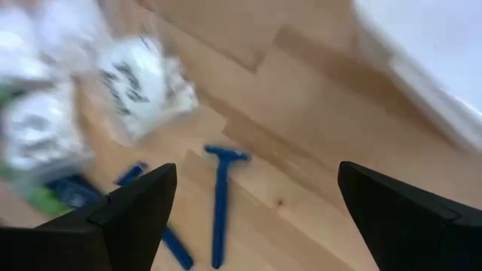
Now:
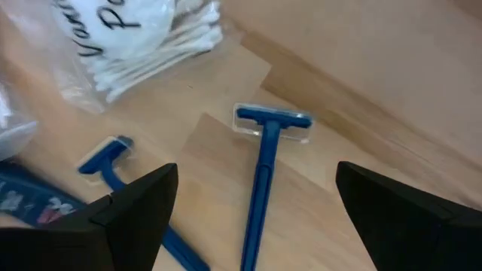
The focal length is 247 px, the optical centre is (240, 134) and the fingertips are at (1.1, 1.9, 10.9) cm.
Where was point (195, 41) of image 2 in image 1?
[180, 106]
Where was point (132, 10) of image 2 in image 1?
[144, 91]
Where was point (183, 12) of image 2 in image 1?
[171, 91]
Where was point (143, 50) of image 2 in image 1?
[151, 112]
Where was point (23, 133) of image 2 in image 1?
[89, 159]
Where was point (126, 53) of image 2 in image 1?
[142, 114]
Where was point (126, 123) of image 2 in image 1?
[144, 154]
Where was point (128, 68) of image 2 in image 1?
[144, 121]
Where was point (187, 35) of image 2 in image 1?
[176, 103]
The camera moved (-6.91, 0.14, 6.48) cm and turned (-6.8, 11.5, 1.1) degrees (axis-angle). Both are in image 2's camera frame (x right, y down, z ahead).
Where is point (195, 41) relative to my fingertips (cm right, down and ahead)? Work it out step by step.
In image 1: (180, 106)
Lens distortion: small
Without the rotation = (180, 106) rotated by (6.8, -11.5, -1.1) degrees = (121, 74)
Shift in x = 121 − 195 = -74 px
Pixels from centre = 121 − 240 = -119 px
Depth = (focal length × move right − pixels from centre × move ahead) ÷ shift = (247 × (-6.91) − (-119) × 6.48) ÷ (-74) = (-1706.77 − (-771.12)) ÷ (-74) = -935.65 ÷ (-74) = 12.6 cm
Right of the camera = (x − centre x) × depth ÷ focal length = (195 − 240) × 12.6 ÷ 247 = -2.3 cm
Down from the camera = (y − centre y) × depth ÷ focal length = (41 − 134) × 12.6 ÷ 247 = -4.7 cm
Offset = (right, down, depth) − fingertips = (-2.3, -4.7, 12.6) − (1.1, 1.9, 10.9) = (-3.4, -6.6, 1.7) cm
Between the fingers? no
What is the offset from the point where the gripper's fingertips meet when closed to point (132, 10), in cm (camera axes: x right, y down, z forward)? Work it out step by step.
In image 1: (144, 91)
Lens distortion: small
Without the rotation = (144, 91) rotated by (6.8, -11.5, -1.1) degrees = (76, 56)
Shift in x = 76 − 132 = -56 px
Pixels from centre = 76 − 240 = -164 px
Depth = (focal length × move right − pixels from centre × move ahead) ÷ shift = (247 × (-6.91) − (-164) × 6.48) ÷ (-56) = (-1706.77 − (-1062.72)) ÷ (-56) = -644.05 ÷ (-56) = 11.5 cm
Right of the camera = (x − centre x) × depth ÷ focal length = (132 − 240) × 11.5 ÷ 247 = -5.0 cm
Down from the camera = (y − centre y) × depth ÷ focal length = (10 − 134) × 11.5 ÷ 247 = -5.8 cm
Offset = (right, down, depth) − fingertips = (-5.0, -5.8, 11.5) − (1.1, 1.9, 10.9) = (-6.1, -7.7, 0.6) cm
Between the fingers? no
